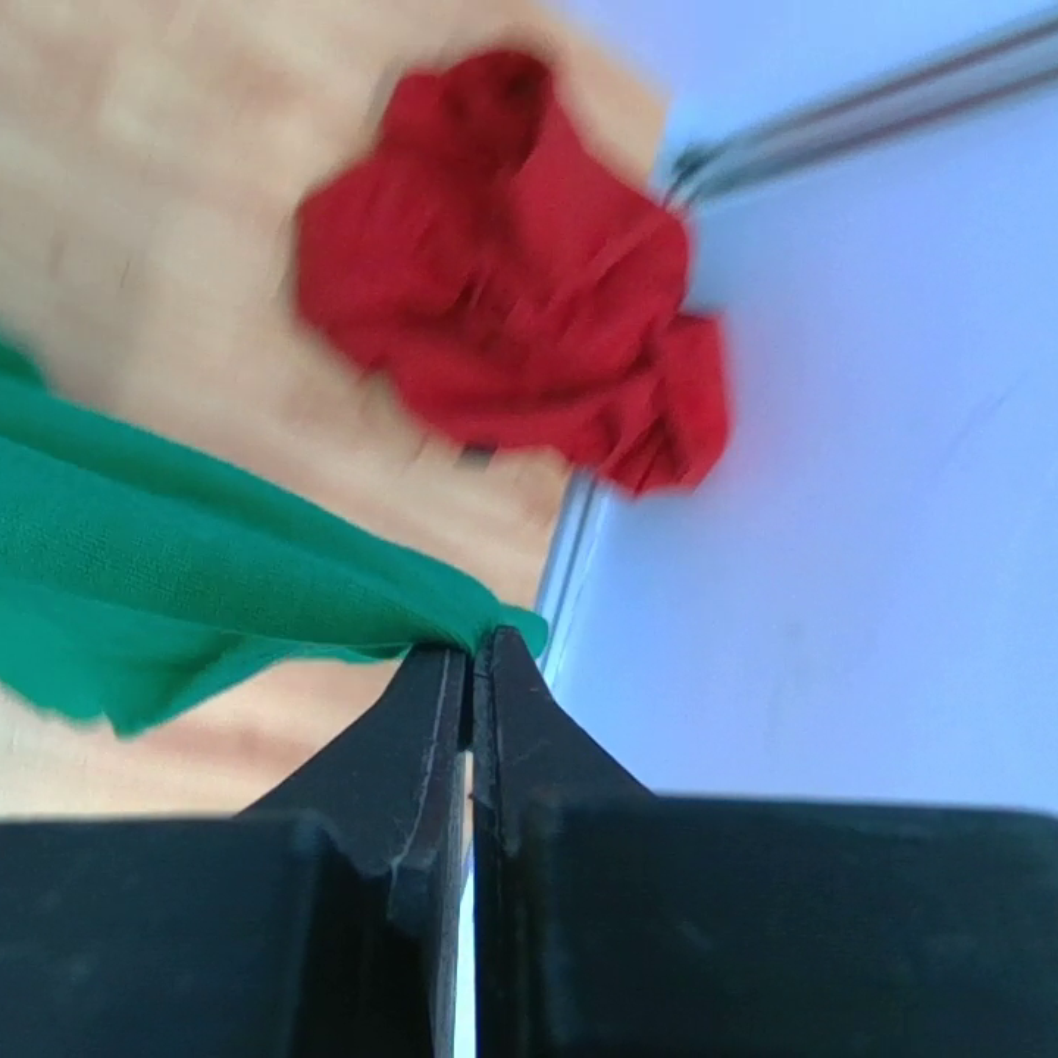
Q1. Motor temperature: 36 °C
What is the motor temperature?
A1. The motor temperature is 36 °C.

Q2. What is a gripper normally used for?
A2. A gripper is used for grasping and holding objects.

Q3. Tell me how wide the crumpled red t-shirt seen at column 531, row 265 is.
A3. about 174 millimeters

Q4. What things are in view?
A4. Green cloth, red cloth, black gripper, wooden surface, pale wall or panel

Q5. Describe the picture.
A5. A black gripper pinches a green cloth above a light wooden surface, with a crumpled red cloth lying nearby beside a pale bluish surface.

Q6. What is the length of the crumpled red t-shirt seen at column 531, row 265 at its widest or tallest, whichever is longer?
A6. about 261 millimeters

